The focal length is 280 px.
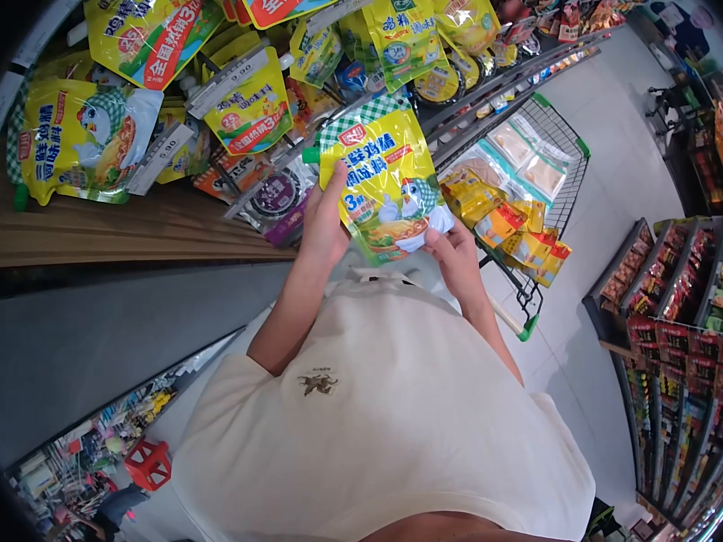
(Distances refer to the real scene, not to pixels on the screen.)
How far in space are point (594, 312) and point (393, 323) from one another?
2462mm

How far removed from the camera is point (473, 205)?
80.0cm

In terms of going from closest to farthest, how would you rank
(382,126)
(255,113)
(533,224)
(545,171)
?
(382,126) < (255,113) < (533,224) < (545,171)

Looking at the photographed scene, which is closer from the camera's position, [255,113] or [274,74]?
[274,74]

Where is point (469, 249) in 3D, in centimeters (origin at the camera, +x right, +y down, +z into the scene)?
(15.7, -3.1, 38.3)

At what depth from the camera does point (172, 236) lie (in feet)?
1.55

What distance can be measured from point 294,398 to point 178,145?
0.959 feet

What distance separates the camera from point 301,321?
1.287 feet

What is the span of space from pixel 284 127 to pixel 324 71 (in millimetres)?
136

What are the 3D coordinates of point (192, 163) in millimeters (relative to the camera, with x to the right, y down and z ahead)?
(-328, -207, 434)

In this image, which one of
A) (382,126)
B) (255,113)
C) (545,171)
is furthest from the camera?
(545,171)

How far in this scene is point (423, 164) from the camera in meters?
0.32

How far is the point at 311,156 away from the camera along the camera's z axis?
306mm

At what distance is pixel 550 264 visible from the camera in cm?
73.7

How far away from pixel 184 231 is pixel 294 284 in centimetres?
31.9

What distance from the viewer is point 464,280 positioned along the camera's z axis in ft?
1.25

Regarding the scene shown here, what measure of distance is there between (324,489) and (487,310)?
34.8 centimetres

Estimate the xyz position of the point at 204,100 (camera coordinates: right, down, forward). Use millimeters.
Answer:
(-168, -179, 217)

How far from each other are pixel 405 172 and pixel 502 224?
62.5cm

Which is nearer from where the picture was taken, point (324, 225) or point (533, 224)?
point (324, 225)

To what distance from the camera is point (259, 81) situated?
29.9 centimetres

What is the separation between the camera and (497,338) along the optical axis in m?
0.40
